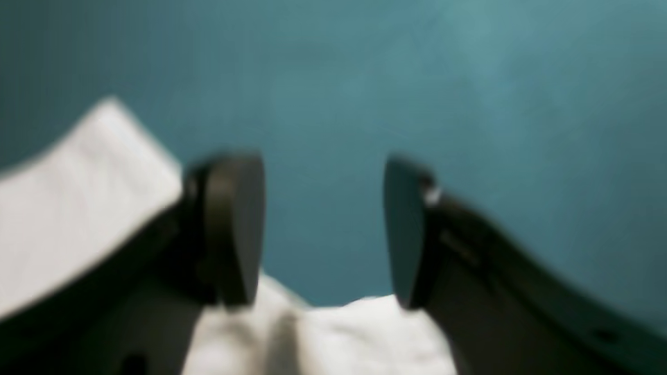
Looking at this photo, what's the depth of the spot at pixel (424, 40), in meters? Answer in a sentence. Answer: The distance between the lens and the spot at pixel (424, 40) is 0.263 m.
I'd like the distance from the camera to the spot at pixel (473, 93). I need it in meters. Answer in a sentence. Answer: The camera's distance to the spot at pixel (473, 93) comes out to 0.248 m.
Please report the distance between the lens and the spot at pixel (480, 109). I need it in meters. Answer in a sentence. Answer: The camera sees the spot at pixel (480, 109) at a depth of 0.244 m.
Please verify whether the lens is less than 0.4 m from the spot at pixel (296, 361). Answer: yes
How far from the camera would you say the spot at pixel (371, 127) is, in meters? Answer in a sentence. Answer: The z-distance from the camera to the spot at pixel (371, 127) is 0.242 m.
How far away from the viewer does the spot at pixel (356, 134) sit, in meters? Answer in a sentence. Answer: The spot at pixel (356, 134) is at a depth of 0.241 m.
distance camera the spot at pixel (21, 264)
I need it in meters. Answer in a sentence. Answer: Seen from the camera, the spot at pixel (21, 264) lies at a depth of 0.226 m.
